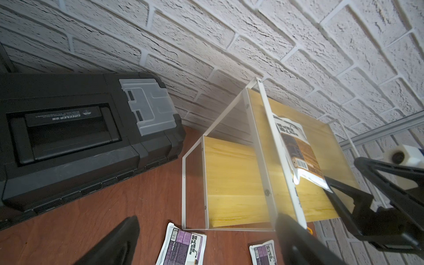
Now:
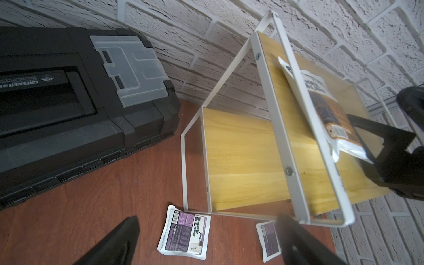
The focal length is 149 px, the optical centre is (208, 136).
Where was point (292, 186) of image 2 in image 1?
[269, 203]
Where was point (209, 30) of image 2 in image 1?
[211, 75]
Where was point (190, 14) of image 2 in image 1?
[197, 63]
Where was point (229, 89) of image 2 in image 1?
[227, 118]
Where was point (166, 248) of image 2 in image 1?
[164, 264]
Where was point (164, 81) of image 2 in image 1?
[174, 115]
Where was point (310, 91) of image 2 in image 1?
[284, 134]
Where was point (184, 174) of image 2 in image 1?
[184, 194]
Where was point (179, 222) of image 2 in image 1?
[177, 240]
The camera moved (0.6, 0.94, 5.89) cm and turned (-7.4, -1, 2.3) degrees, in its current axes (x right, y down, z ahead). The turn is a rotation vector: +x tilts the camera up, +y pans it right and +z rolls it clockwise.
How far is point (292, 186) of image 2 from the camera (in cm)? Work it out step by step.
In image 1: (269, 203)
Lens distortion: small
With the camera's turn undone = (269, 203) rotated by (7.4, 1, -2.3) degrees = (271, 179)
Shift in x = 271 - 292 = -21 px
Pixels from centre = 271 - 208 = 63 px
Depth = (focal length · move right - pixels from centre · move ahead) / shift = (149 · 0.6 - 63 · 5.89) / (-21) = (89.4 - 371.07) / (-21) = -281.67 / (-21) = 13.4 cm
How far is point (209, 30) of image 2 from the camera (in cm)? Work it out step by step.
In image 1: (211, 75)
Lens distortion: small, but non-square pixels can throw off triangulation
Estimated depth ≈ 33.1 cm
